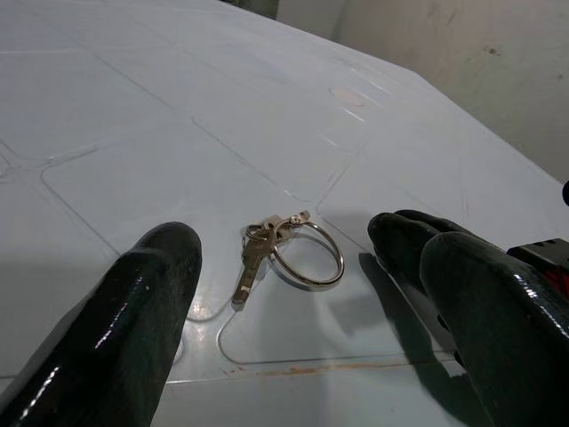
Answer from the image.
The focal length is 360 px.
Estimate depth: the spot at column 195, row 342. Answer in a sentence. Relative to the camera, the spot at column 195, row 342 sits at a depth of 11.6 cm.
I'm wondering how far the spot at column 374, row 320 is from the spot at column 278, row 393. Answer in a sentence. The direct distance between the spot at column 278, row 393 and the spot at column 374, row 320 works out to 5.9 cm.
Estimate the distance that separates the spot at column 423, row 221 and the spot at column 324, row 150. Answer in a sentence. Measured in 3D, the distance from the spot at column 423, row 221 to the spot at column 324, row 150 is 12.6 cm.
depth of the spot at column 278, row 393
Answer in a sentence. The spot at column 278, row 393 is at a depth of 11.3 cm.
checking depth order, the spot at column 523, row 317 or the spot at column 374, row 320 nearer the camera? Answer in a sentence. Measured from the camera, the closer of the spot at column 523, row 317 and the spot at column 374, row 320 is the spot at column 523, row 317.
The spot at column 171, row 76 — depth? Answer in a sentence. By my estimate, the spot at column 171, row 76 is 30.3 cm from the camera.
